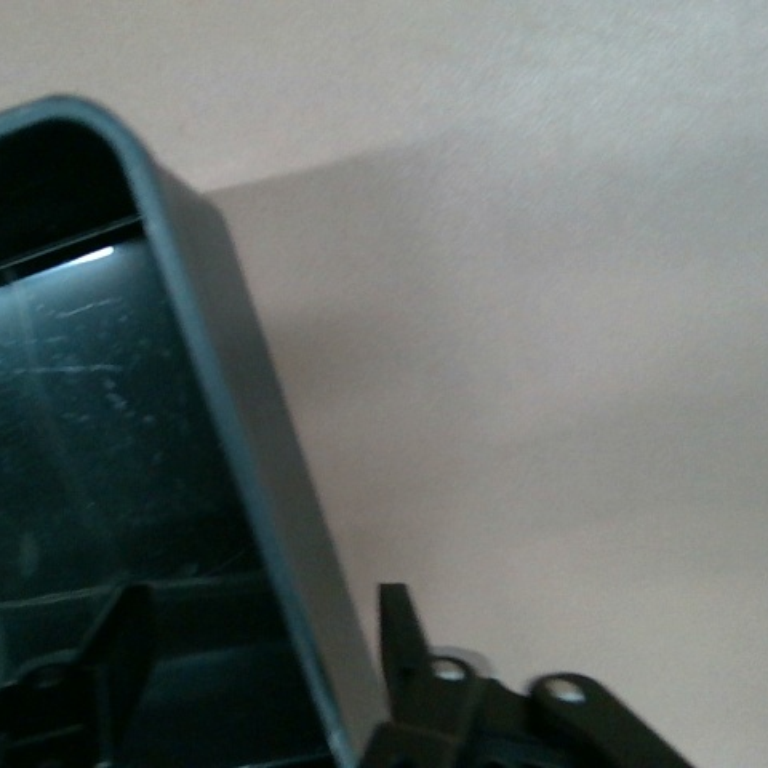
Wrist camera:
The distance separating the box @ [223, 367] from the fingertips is 9.0 centimetres.
